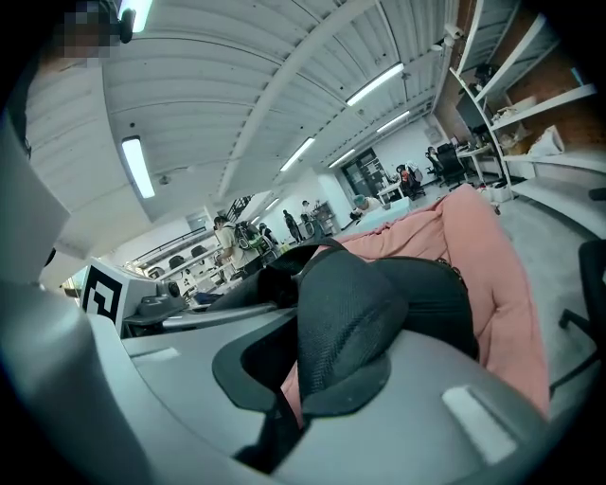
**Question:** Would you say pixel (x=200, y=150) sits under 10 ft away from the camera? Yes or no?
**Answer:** yes

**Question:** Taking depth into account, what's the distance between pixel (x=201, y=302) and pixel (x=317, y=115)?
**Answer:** Pixel (x=317, y=115) lies at a distance from pixel (x=201, y=302) of about 14.6 ft.

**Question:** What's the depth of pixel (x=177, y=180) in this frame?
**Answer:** The distance between the camera and pixel (x=177, y=180) comes out to 7.1 ft.

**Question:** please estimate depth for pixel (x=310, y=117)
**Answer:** Along the camera's viewing axis, pixel (x=310, y=117) is 8.4 ft out.

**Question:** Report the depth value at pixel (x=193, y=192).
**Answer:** The distance between the camera and pixel (x=193, y=192) comes out to 9.4 ft.

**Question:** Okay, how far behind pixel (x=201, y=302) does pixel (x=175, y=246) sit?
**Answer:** Relative to pixel (x=201, y=302), pixel (x=175, y=246) is further back by 1.2 ft.

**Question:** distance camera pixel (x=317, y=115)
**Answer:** Pixel (x=317, y=115) has a depth from the camera of 8.3 ft.

